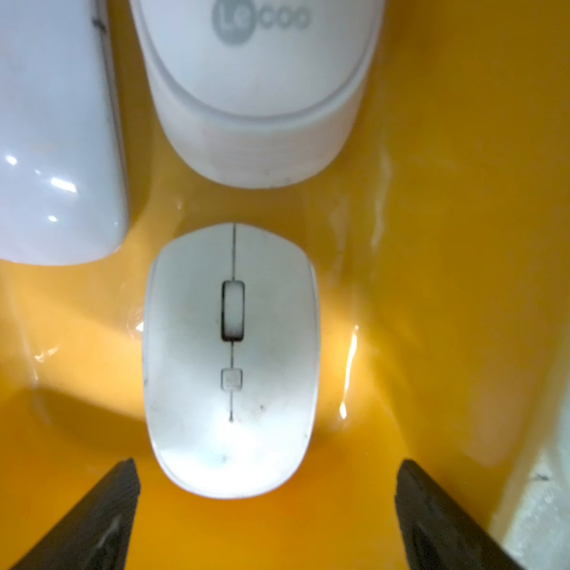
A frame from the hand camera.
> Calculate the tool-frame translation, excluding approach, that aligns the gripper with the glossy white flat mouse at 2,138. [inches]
Shift 2.8 inches to the left and 3.3 inches up.
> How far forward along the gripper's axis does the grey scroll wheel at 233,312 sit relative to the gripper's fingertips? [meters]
Close to 0.022 meters.
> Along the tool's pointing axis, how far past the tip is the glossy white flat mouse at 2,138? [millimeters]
32 millimeters or so.
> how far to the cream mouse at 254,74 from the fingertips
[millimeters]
roughly 99 millimeters
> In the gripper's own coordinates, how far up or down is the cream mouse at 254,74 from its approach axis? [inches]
The up/down offset of the cream mouse at 254,74 from the tool axis, in the gripper's frame, is 3.8 inches up.
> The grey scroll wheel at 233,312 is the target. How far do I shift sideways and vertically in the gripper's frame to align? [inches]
To center the grey scroll wheel at 233,312 on the tool axis, the gripper moves 0.4 inches to the left and 1.5 inches up.
